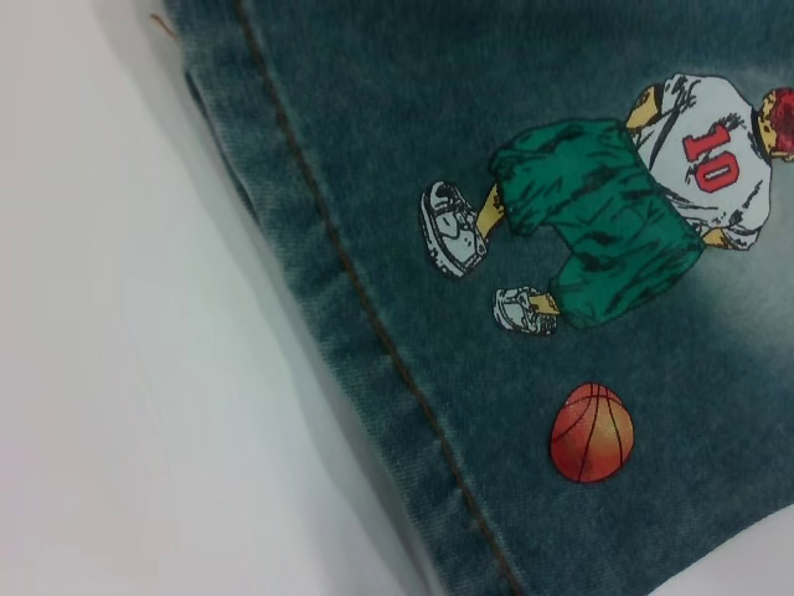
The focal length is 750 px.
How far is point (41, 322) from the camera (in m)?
0.156
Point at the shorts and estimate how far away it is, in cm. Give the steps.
Position in the image: (575, 176)
Edge pixels: (542, 127), (646, 301)
Size in pixels = sqrt((646 - 542)^2 + (301 - 127)^2) = 203 px
Real size ≈ 5.9 cm
Depth = focal length * real size / size in pixels = 750 * 5.9 / 203 = 21.8 cm
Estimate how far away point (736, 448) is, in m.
0.234
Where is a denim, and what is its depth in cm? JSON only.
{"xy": [340, 104], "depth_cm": 18.8}
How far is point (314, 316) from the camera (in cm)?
17.9
